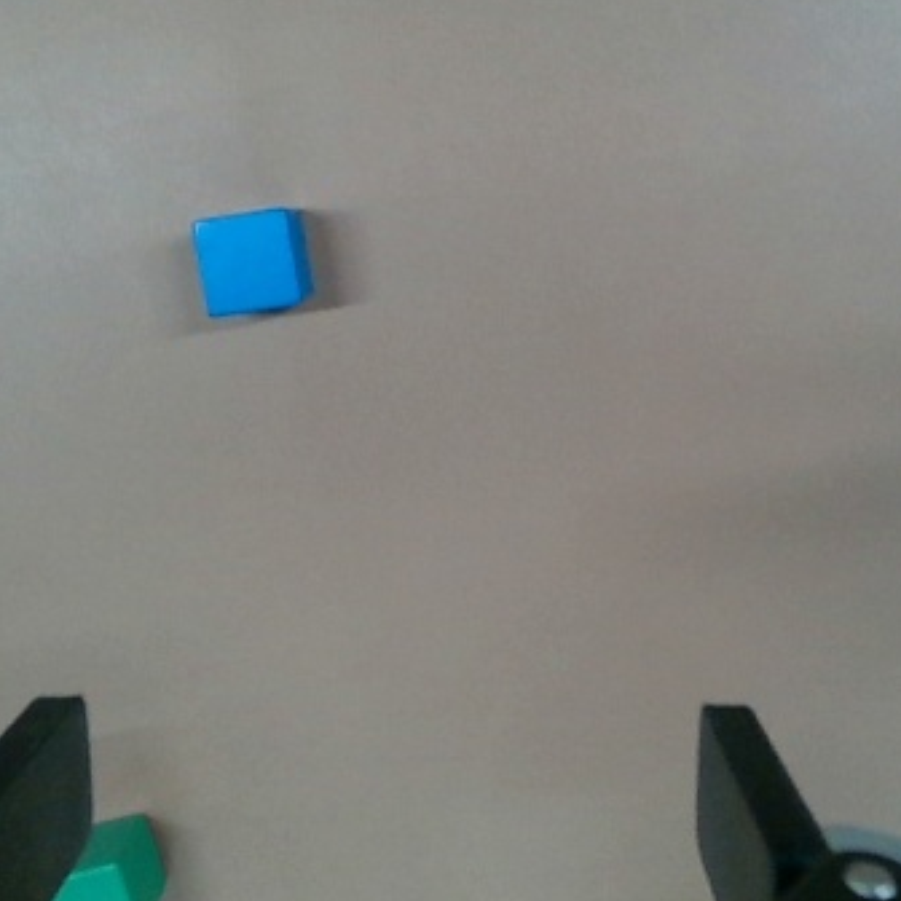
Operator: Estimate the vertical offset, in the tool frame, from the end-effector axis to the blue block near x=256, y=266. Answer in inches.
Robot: Up 2.4 in.
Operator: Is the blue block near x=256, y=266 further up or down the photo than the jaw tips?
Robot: Up.
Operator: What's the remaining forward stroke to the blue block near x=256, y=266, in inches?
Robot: Approximately 14.5 in.
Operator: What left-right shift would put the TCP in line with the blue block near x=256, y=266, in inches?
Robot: Left 3.7 in.
